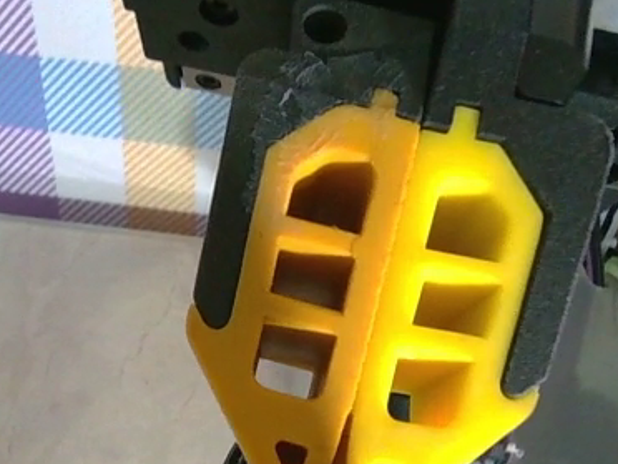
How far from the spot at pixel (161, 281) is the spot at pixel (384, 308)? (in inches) 24.0 in
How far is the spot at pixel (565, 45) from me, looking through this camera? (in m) 0.094 m
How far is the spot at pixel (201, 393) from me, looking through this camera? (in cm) 55.2 cm
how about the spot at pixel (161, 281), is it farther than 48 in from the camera no
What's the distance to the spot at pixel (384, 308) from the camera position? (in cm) 9.1 cm
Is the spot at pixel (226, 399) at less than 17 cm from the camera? yes
